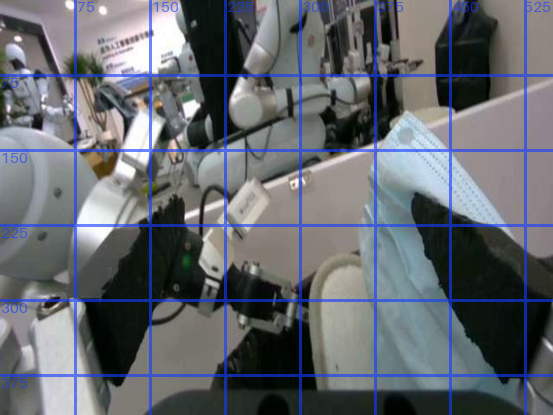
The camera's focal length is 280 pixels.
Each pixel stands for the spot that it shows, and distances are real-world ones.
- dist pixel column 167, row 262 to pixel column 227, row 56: 162.5 cm
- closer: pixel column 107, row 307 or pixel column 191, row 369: Pixel column 107, row 307
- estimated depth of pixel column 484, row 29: 103.3 cm
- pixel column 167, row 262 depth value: 11.3 cm
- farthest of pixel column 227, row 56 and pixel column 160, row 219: Pixel column 227, row 56
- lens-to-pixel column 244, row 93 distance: 85.4 cm
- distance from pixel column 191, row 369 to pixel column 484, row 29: 129.3 cm
